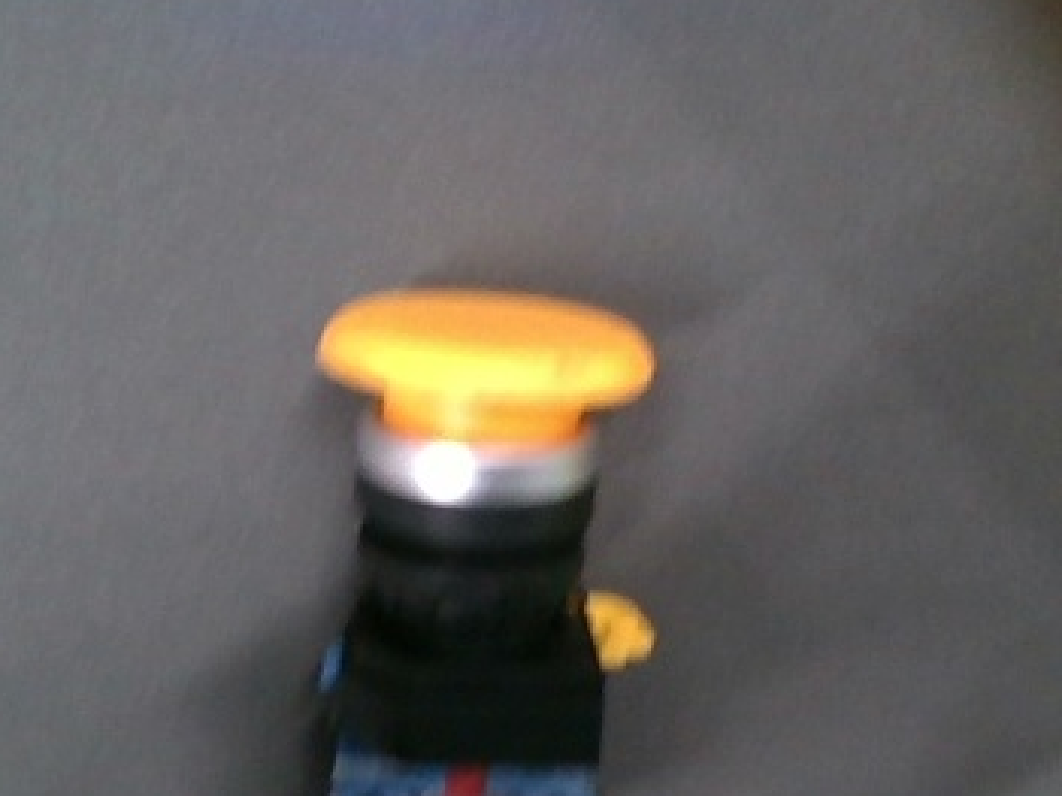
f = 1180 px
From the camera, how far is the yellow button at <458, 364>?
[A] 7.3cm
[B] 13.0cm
[B] 13.0cm
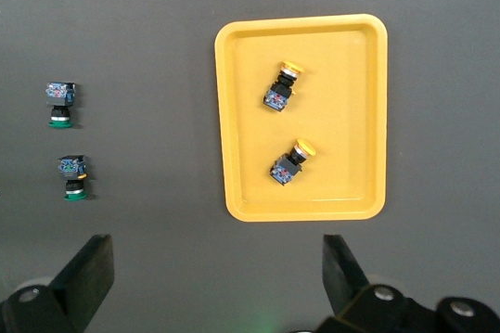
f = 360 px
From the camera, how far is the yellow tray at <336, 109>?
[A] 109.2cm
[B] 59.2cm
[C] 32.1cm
[B] 59.2cm
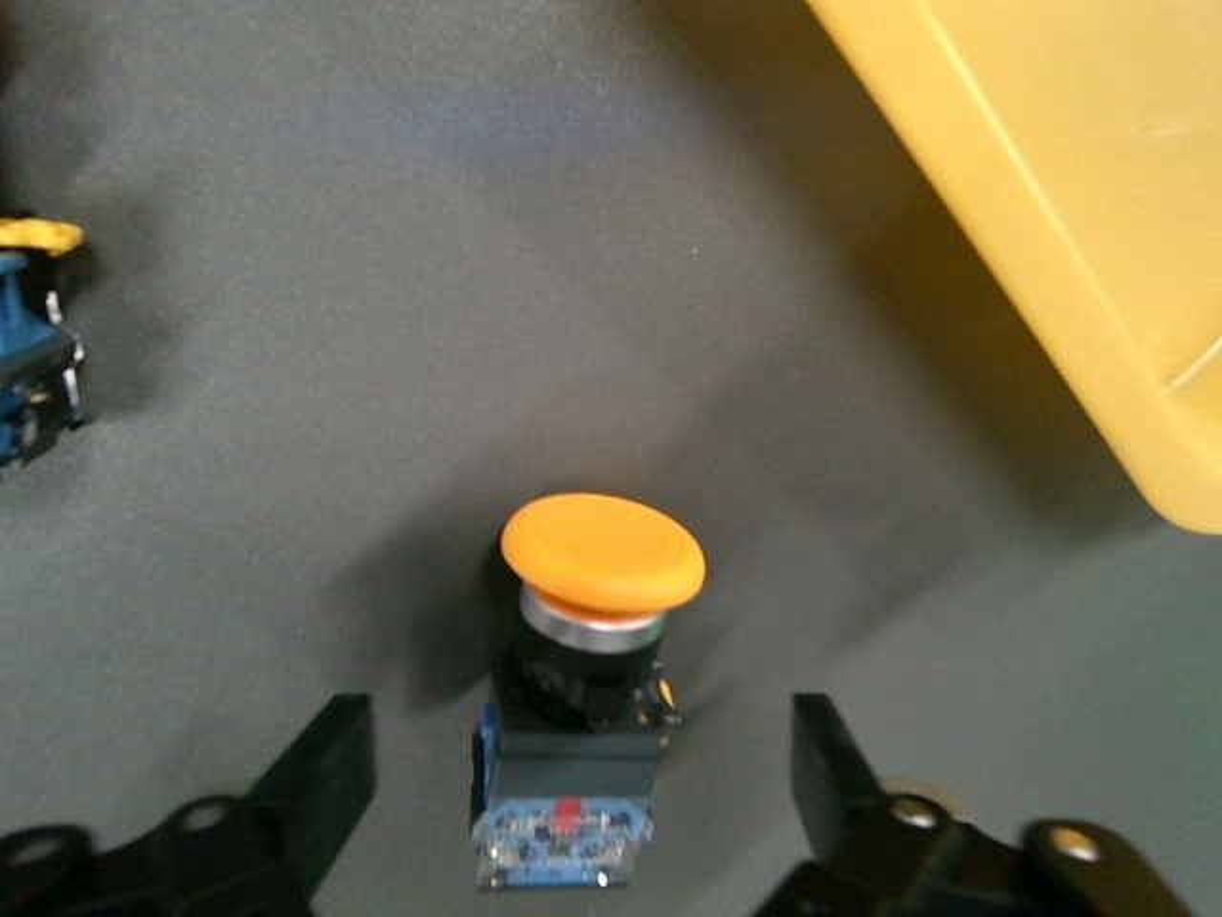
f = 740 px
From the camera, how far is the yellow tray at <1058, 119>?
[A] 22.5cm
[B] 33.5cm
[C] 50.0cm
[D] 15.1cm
[D] 15.1cm
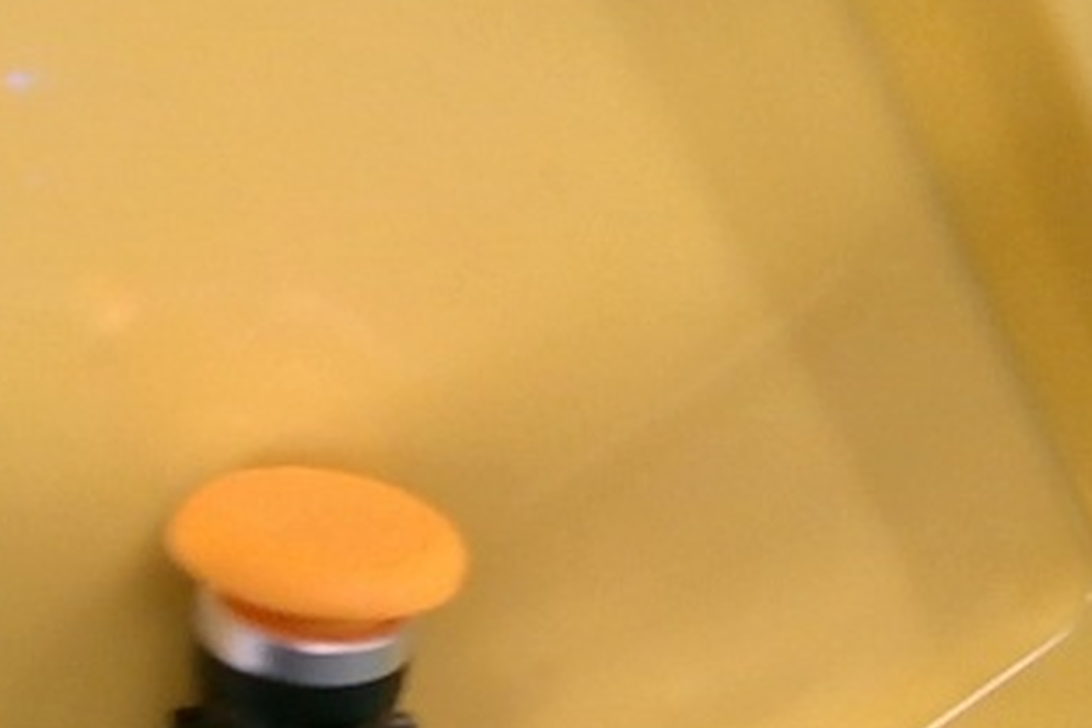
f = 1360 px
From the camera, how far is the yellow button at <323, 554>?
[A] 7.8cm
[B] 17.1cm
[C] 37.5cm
[B] 17.1cm
